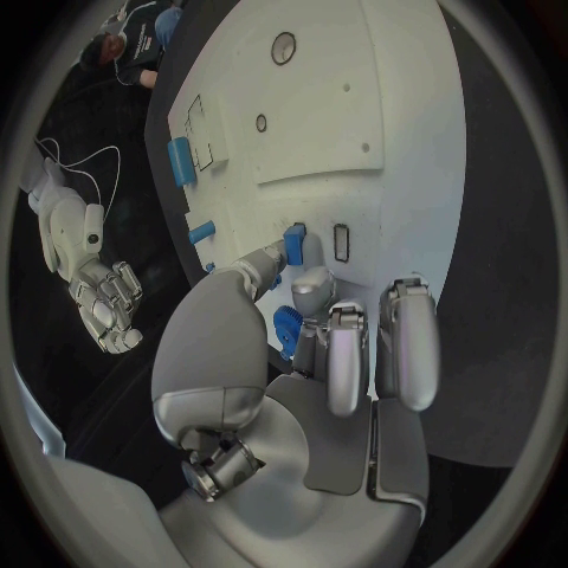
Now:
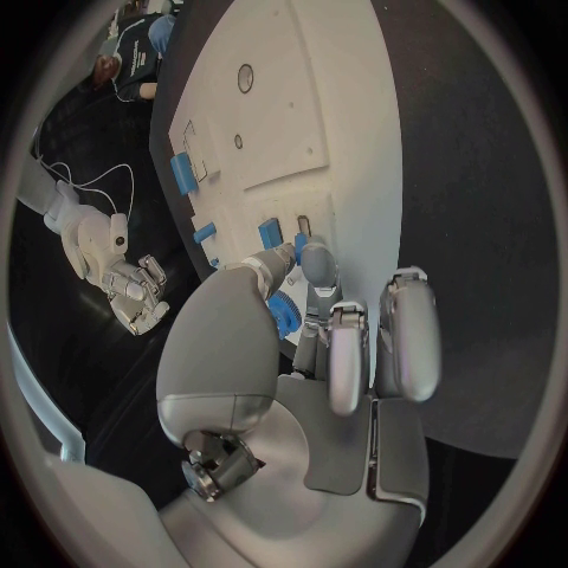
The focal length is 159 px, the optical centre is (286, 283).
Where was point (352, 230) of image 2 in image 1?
[399, 248]
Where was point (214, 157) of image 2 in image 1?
[223, 143]
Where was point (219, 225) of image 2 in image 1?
[220, 225]
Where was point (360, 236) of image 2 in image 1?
[407, 256]
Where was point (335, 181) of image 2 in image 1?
[388, 189]
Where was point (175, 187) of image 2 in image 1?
[169, 180]
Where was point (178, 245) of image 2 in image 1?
[166, 245]
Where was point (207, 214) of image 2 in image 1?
[205, 211]
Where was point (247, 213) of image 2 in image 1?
[261, 214]
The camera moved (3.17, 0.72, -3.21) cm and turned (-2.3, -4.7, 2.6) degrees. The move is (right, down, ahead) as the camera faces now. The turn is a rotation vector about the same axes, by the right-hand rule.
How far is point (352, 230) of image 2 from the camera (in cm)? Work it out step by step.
Same point in image 1: (399, 248)
Lens distortion: too large to triangulate
Estimated depth ≈ 11.6 cm
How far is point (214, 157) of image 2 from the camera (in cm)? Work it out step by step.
Same point in image 1: (223, 143)
Lens distortion: too large to triangulate
Estimated depth ≈ 17.4 cm
